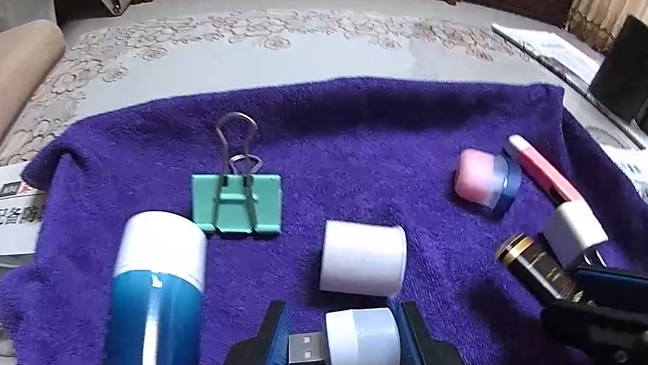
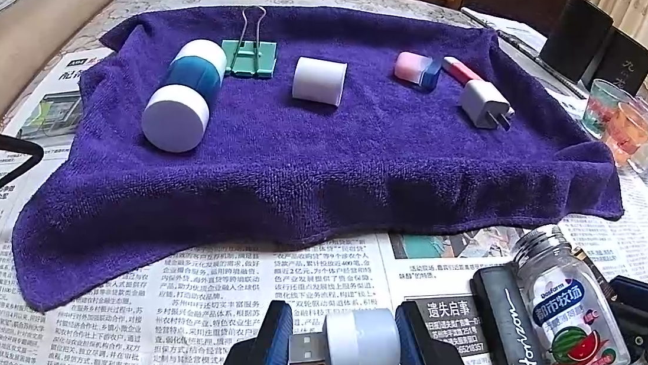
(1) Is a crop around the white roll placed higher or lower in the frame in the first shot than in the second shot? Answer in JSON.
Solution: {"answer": "lower"}
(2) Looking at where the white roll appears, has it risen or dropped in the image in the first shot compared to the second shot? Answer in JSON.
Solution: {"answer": "dropped"}
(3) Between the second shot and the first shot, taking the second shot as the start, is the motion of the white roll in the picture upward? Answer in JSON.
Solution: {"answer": "no"}
